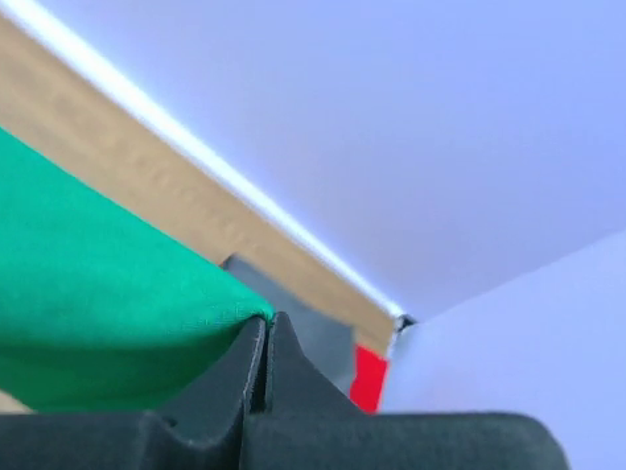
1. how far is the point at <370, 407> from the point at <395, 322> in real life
About 7 in.
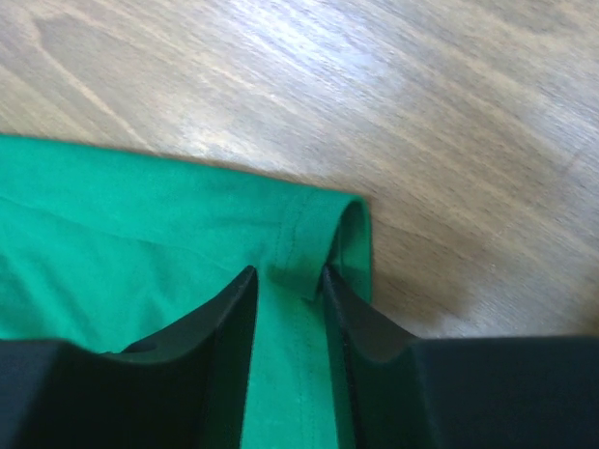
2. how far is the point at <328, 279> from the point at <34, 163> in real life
About 7 in.
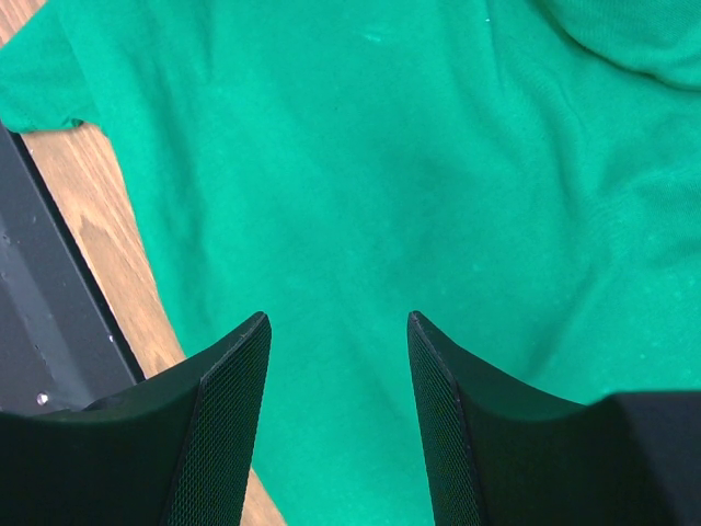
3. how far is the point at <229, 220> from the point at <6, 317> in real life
About 8 in.
